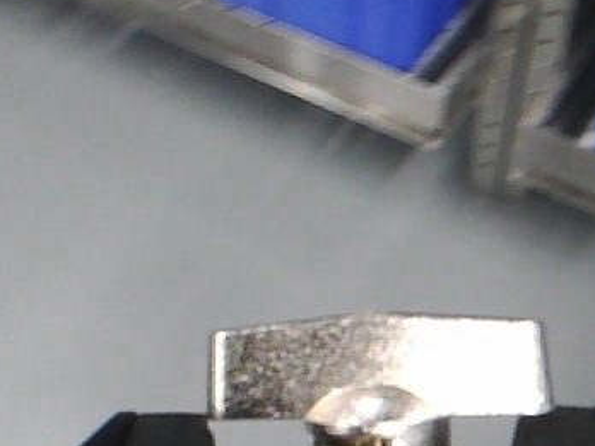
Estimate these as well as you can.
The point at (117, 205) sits 1.5 metres from the camera.
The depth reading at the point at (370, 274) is 1.4 metres.
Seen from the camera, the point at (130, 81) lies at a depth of 1.6 metres.
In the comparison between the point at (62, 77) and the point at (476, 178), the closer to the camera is the point at (476, 178).
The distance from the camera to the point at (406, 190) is 1.5 metres.
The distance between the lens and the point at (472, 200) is 1.4 metres.
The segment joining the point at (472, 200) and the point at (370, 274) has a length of 0.2 metres.
